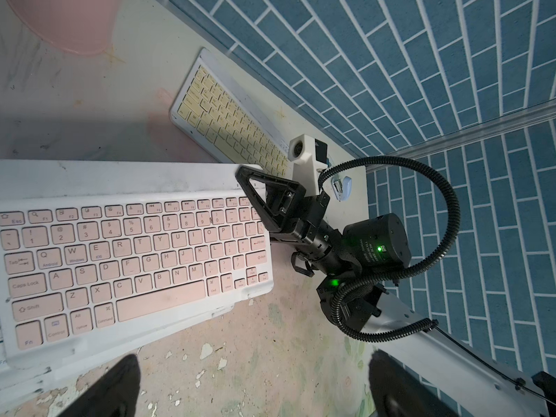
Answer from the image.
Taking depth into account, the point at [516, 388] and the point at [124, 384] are 38.0 cm apart.
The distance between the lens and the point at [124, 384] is 7.2 cm.
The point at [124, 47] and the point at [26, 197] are 22.5 cm apart.
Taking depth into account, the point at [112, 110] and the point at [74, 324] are 22.2 cm apart.
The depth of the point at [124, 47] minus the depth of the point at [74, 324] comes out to 13.7 cm.
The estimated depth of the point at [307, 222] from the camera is 25.8 cm.
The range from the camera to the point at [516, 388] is 26.3 cm.
